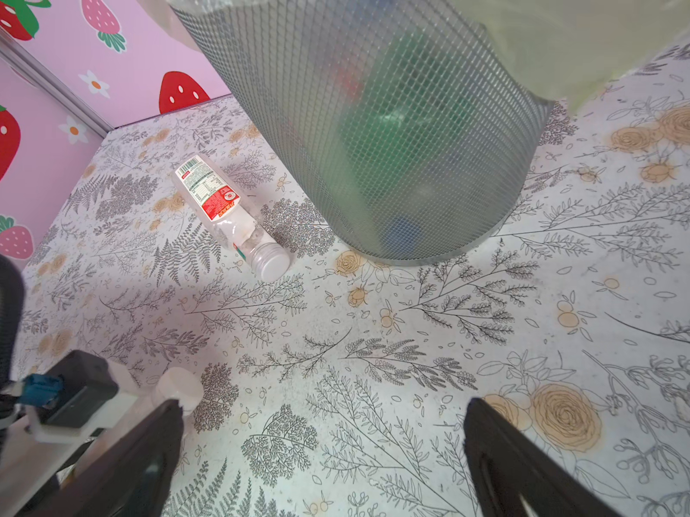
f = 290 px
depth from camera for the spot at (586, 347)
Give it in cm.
Approximately 22.8cm
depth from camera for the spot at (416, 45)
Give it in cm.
Approximately 11.9cm
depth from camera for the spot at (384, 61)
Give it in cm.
Approximately 12.4cm
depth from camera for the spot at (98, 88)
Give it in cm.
Approximately 62.6cm
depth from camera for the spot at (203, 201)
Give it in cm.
Approximately 34.0cm
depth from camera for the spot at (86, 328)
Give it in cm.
Approximately 40.5cm
